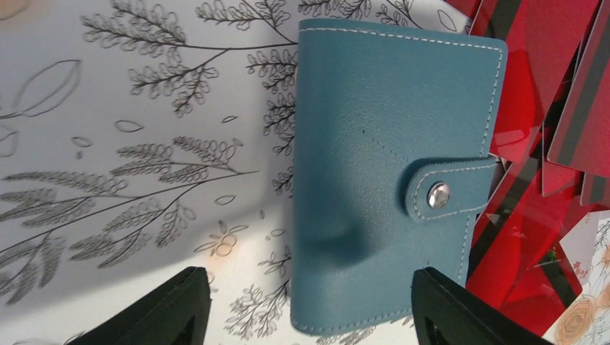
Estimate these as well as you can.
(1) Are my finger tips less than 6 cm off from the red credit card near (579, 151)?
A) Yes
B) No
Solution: B)
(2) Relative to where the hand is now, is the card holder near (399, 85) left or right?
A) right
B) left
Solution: A)
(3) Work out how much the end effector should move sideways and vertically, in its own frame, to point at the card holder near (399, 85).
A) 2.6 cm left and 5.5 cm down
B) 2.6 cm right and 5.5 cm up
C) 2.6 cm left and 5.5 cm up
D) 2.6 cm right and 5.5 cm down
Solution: B)
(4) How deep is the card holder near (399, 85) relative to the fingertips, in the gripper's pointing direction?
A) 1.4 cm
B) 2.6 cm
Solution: B)
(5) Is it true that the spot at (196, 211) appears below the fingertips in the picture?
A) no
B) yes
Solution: A)
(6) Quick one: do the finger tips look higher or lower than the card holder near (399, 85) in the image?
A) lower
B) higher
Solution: A)
